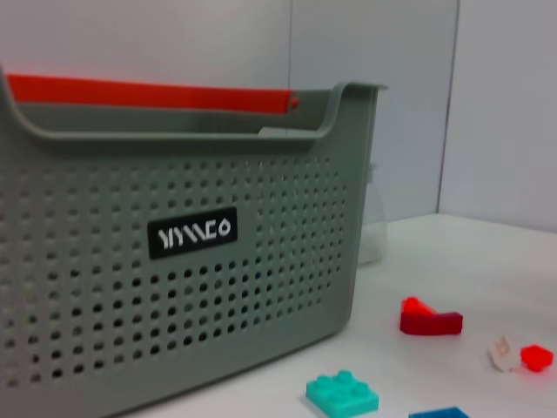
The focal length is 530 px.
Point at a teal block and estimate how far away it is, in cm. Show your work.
Position in the image: (341, 393)
Edges: (312, 402), (370, 388)
Size in the image = sqrt((370 - 312)^2 + (402 - 388)^2) = 60 px
Physical size ≈ 3.5 cm
Depth = focal length * physical size / size in the image = 530 * 3.5 / 60 = 30.9 cm
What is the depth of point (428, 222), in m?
0.886
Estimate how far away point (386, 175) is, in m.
0.845
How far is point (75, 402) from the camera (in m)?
0.273
